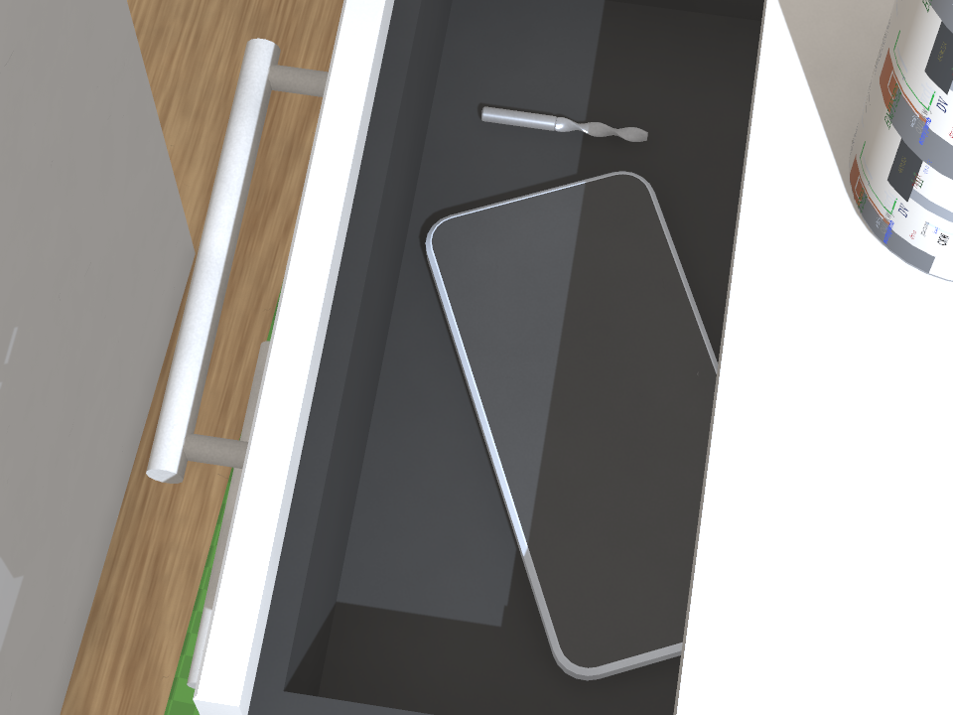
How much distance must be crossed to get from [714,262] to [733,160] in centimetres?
3.8

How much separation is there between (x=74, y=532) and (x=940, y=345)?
4.895 ft

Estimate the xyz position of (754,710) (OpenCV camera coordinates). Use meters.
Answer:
(0.068, 0.086, 0.544)

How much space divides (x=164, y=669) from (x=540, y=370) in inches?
56.79

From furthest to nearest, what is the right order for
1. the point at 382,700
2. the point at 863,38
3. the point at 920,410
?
the point at 382,700 > the point at 863,38 > the point at 920,410

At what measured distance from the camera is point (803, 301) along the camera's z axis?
1.930ft

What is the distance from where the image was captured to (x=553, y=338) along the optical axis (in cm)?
70.2

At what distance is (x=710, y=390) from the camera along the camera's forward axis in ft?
2.277

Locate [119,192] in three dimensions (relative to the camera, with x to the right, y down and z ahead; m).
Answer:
(-0.306, -0.142, 1.917)

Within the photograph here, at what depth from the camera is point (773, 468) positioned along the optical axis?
1.868 feet

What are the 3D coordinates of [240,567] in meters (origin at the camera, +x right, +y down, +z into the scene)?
(-0.061, 0.055, 0.580)

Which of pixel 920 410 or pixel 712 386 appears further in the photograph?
pixel 712 386

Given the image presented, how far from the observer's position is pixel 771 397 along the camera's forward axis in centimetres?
57.7

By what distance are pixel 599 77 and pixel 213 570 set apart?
0.261m

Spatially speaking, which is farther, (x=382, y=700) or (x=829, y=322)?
(x=382, y=700)

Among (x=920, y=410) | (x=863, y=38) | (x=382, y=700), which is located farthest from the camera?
(x=382, y=700)

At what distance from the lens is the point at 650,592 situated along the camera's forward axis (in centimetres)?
66.8

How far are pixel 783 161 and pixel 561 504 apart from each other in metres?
0.136

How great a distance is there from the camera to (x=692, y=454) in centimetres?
68.6

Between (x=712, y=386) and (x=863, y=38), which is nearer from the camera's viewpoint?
(x=863, y=38)

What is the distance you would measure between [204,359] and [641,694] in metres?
0.163

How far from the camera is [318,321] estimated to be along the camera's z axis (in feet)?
2.000

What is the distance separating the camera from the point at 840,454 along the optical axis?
571 mm
